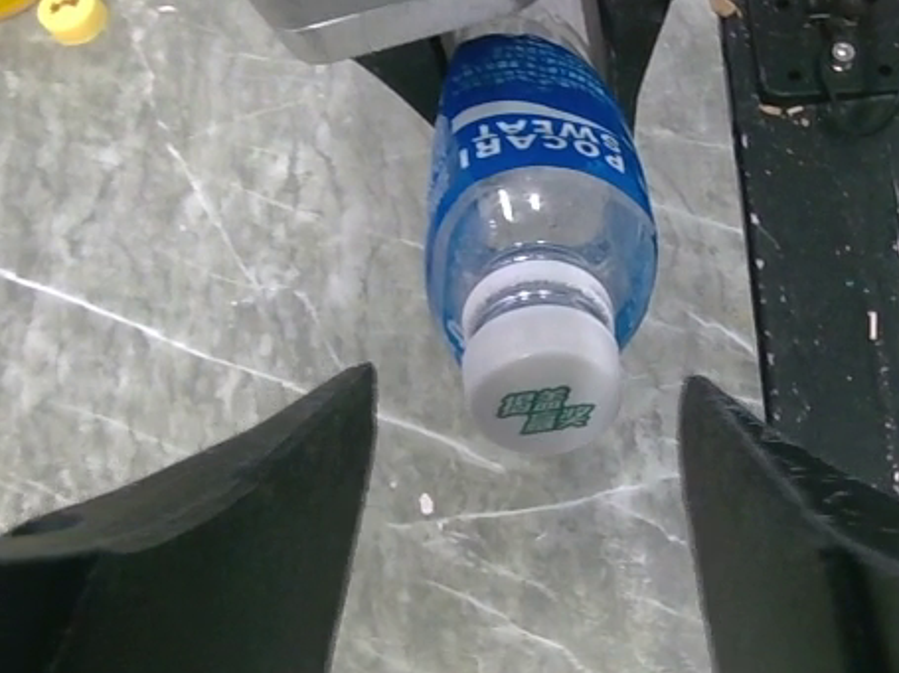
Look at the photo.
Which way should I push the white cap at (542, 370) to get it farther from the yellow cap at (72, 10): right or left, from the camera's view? Right.
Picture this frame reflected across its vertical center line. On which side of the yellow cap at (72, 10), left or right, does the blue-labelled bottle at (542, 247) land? Left.
